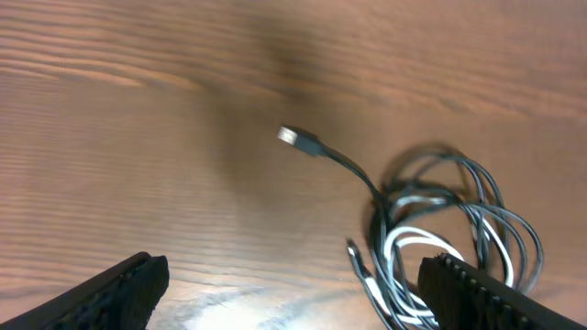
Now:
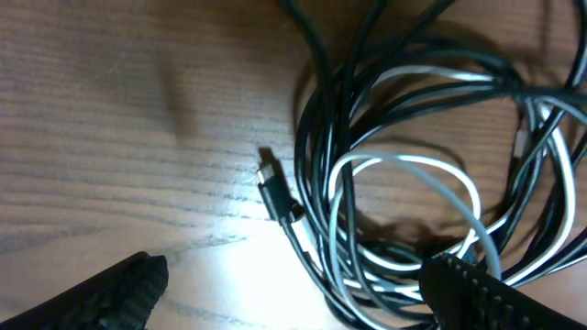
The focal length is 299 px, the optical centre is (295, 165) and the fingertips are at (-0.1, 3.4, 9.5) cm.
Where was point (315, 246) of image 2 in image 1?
[380, 293]
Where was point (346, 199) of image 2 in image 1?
[398, 260]
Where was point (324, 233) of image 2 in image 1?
[387, 282]
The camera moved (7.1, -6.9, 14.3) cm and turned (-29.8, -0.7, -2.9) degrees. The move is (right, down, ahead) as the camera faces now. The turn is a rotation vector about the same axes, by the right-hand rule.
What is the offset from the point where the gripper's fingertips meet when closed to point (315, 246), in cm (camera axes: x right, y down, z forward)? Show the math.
Match in image 1: (380, 293)
Lens distortion: small
Without the rotation = (380, 293) rotated by (29.8, 0.7, 2.9) degrees = (375, 134)
Disparity in y = 134 - 246 = -112 px
Pixels from centre = 134 - 165 = -31 px
Depth = (focal length * move down - pixels from centre * move ahead) / disparity = (299 * (-6.9) - (-31) * 14.3) / (-112) = (-2063.1 - (-443.3)) / (-112) = -1619.8 / (-112) = 14.5 cm
Right of the camera = (x - centre x) * depth / focal length = (315 - 295) * 14.5 / 299 = 1.0 cm
Down from the camera = (y - centre y) * depth / focal length = (246 - 165) * 14.5 / 299 = 3.9 cm
From the fingertips = (right, down, depth) - fingertips = (1.0, 3.9, 14.5) - (-0.1, 3.4, 9.5) = (1.1, 0.5, 5.0) cm
If I closed now, would that point be between the fingertips? no
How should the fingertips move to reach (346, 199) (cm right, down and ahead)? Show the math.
Match in image 1: (398, 260)
Lens distortion: small
Without the rotation = (398, 260) rotated by (29.8, 0.7, 2.9) degrees = (398, 106)
Disparity in y = 106 - 199 = -93 px
Pixels from centre = 106 - 165 = -59 px
Depth = (focal length * move down - pixels from centre * move ahead) / disparity = (299 * (-6.9) - (-59) * 14.3) / (-93) = (-2063.1 - (-843.7)) / (-93) = -1219.4 / (-93) = 13.1 cm
Right of the camera = (x - centre x) * depth / focal length = (346 - 295) * 13.1 / 299 = 2.2 cm
Down from the camera = (y - centre y) * depth / focal length = (199 - 165) * 13.1 / 299 = 1.5 cm
From the fingertips = (right, down, depth) - fingertips = (2.2, 1.5, 13.1) - (-0.1, 3.4, 9.5) = (2.3, -1.9, 3.6) cm
If I closed now, would that point be between the fingertips? no
